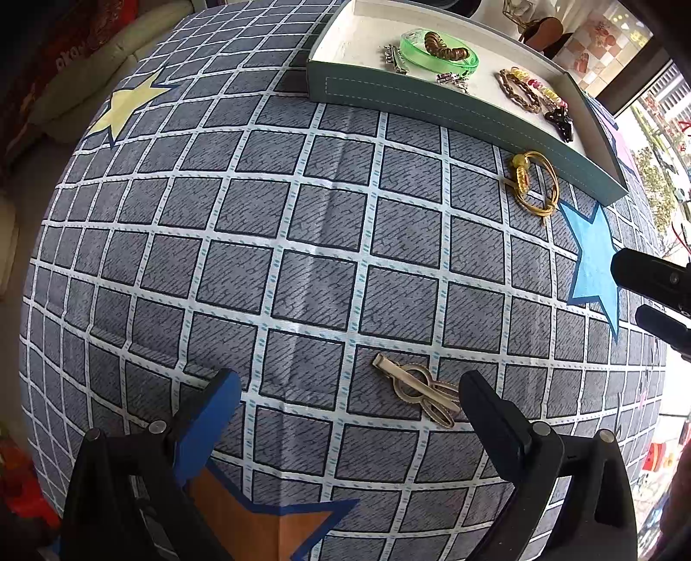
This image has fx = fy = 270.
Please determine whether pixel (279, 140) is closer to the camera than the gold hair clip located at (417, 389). no
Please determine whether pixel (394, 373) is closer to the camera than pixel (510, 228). yes
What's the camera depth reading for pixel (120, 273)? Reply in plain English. Pixel (120, 273) is at a depth of 4.8 in.
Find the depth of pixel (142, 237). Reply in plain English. The estimated depth of pixel (142, 237) from the camera is 5.0 in.
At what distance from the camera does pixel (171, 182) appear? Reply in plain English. Pixel (171, 182) sits 5.2 in from the camera.
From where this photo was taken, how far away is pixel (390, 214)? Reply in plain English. The depth of pixel (390, 214) is 5.4 in.
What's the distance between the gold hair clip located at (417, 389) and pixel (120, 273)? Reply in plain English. In the real scene, the gold hair clip located at (417, 389) and pixel (120, 273) are separated by 7.3 in, point to point.
